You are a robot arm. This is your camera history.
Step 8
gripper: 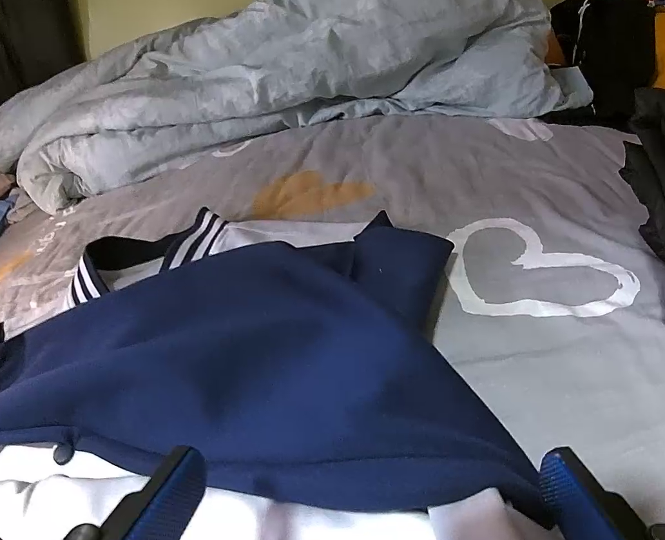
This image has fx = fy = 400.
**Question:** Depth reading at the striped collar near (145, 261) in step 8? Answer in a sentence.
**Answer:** It's roughly 37.3 centimeters from the lens.

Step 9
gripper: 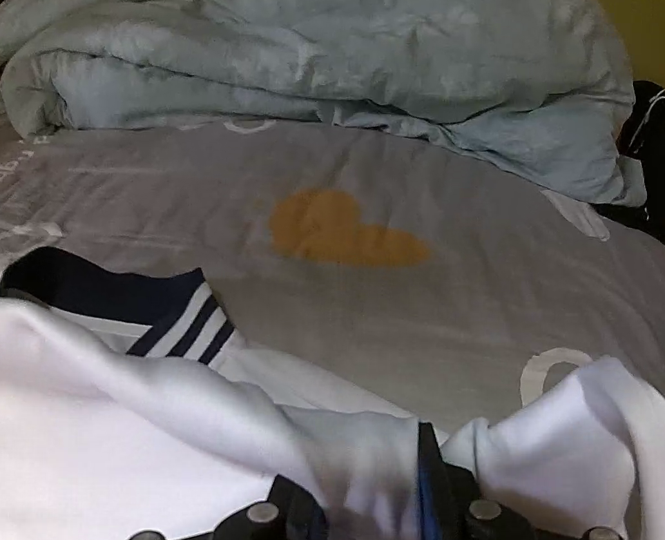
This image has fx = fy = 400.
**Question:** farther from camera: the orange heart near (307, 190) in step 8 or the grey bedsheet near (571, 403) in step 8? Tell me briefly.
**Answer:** The orange heart, by depth.

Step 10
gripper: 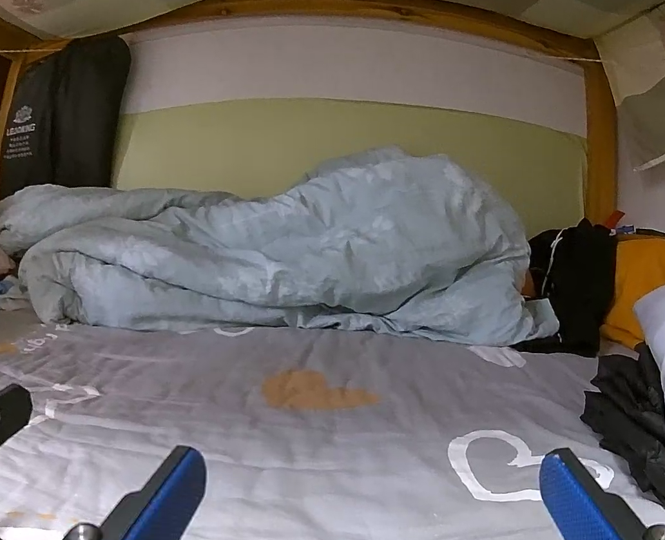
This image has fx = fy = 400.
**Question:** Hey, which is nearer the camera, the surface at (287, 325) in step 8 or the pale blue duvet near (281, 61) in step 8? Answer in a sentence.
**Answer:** The surface at (287, 325) in step 8 is in front.

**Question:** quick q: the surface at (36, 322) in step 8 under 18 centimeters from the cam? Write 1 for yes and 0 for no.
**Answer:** 0

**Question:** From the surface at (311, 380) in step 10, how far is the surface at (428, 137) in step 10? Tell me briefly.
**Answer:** About 80.1 centimeters, straight-line.

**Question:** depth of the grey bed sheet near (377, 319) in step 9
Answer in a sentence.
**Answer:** The camera is 23.7 centimeters from the grey bed sheet near (377, 319) in step 9.

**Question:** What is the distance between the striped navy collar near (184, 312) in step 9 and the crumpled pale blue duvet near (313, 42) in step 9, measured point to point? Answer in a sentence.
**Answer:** They're about 39.2 centimeters apart.

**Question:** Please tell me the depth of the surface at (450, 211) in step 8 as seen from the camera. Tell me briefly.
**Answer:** About 31.3 centimeters.

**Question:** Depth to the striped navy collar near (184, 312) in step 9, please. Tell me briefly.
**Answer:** Close to 20.1 centimeters.

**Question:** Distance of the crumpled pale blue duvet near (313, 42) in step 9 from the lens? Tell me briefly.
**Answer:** Roughly 43.8 centimeters.

